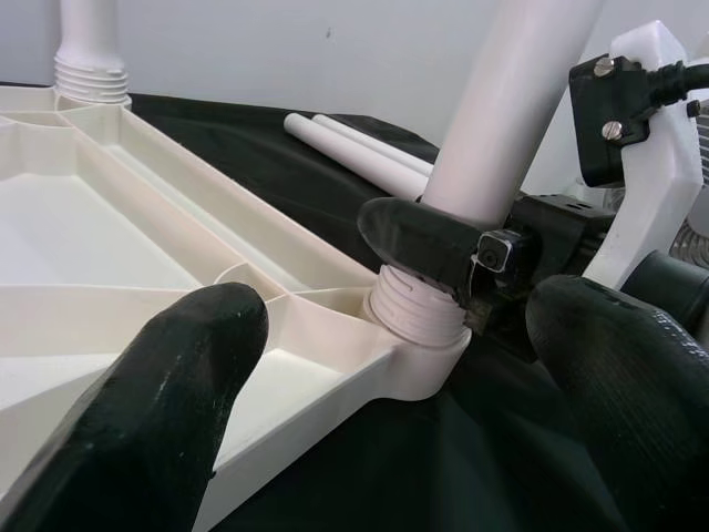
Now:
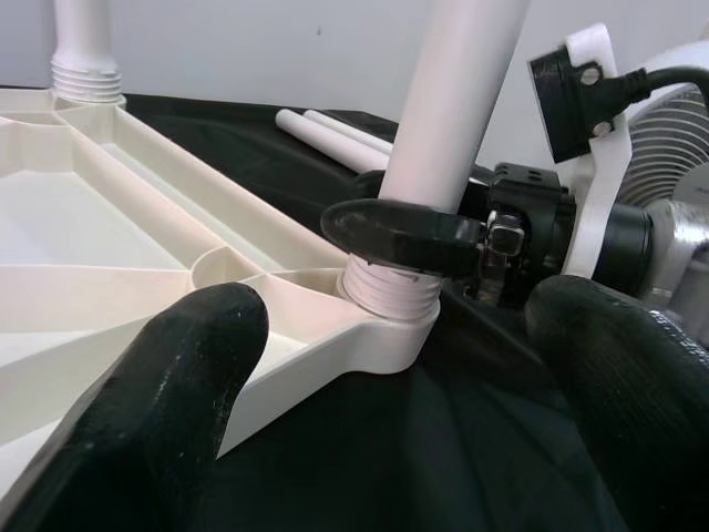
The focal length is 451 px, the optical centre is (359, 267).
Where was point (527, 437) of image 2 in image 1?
[567, 472]
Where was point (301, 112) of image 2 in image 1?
[310, 116]
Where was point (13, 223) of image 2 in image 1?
[13, 231]
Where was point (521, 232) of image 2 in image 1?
moved
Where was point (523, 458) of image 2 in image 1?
[565, 496]
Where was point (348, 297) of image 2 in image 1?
[377, 320]
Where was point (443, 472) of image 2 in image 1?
[483, 514]
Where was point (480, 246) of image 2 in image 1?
moved
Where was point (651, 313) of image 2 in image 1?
on the gripper
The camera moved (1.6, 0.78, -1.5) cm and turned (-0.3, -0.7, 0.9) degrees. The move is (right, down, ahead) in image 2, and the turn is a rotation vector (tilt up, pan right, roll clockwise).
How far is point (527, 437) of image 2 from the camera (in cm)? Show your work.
Same point in image 1: (567, 472)
Lens distortion: small
With the camera's turn undone = (567, 472) rotated by (0.3, 0.7, -0.9) degrees = (576, 467)
Parallax in x = 576 − 527 = 49 px
Pixels from centre = 576 − 359 = 217 px
Depth = (focal length × move right − pixels from centre × move ahead) / parallax = (451 × 1.6 − 217 × (-1.5)) / 49 = (721.6 − (-325.5)) / 49 = 1047.1 / 49 = 21.4 cm
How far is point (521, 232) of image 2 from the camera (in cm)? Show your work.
Same point in image 1: it moved, so can't triangulate
Depth ≈ 17.7 cm
